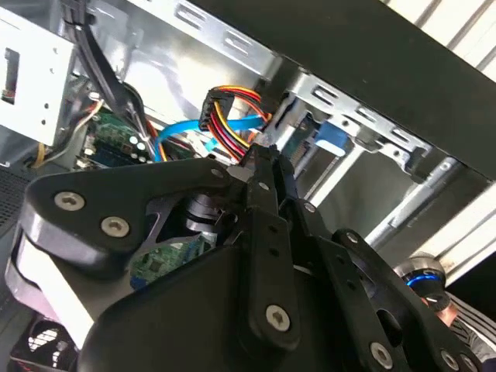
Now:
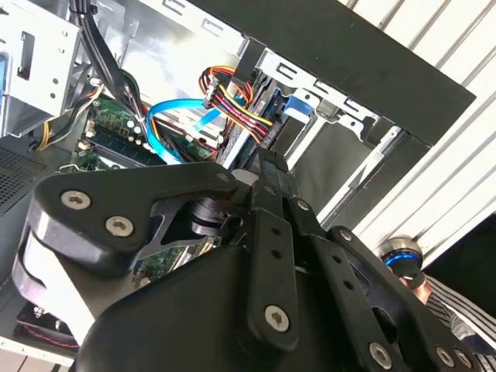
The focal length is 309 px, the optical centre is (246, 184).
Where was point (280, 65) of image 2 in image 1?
[317, 88]
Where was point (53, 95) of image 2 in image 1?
[43, 122]
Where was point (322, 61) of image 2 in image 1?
[369, 84]
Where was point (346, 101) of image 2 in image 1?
[394, 130]
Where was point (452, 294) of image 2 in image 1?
[472, 312]
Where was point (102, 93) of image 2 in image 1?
[103, 106]
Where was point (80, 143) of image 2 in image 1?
[79, 161]
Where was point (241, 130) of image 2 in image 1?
hidden
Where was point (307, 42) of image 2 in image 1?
[353, 61]
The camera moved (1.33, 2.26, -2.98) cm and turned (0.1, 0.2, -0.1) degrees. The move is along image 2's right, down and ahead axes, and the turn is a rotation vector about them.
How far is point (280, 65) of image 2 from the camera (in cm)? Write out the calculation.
Same point in image 1: (317, 88)
Lens distortion: small
Without the rotation = (317, 88) rotated by (-0.1, -0.2, 0.1) degrees = (316, 89)
Shift in x = 316 - 280 = 36 px
Pixels from centre = 316 - 246 = 70 px
Depth = (focal length · move right - pixels from centre · move ahead) / shift = (309 · 1.33 - 70 · (-2.98)) / 36 = (410.97 - (-208.6)) / 36 = 619.57 / 36 = 17.2 cm
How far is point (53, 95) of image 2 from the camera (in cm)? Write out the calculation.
Same point in image 1: (43, 122)
Lens distortion: small
Without the rotation = (43, 122) rotated by (-0.1, -0.2, 0.1) degrees = (42, 122)
Shift in y = 122 - 95 = 27 px
Pixels from centre = 122 - 184 = -62 px
Depth = (focal length · move down - pixels from centre · move ahead) / shift = (309 · 2.26 - (-62) · (-2.98)) / 27 = (698.34 - 184.76) / 27 = 513.58 / 27 = 19.0 cm
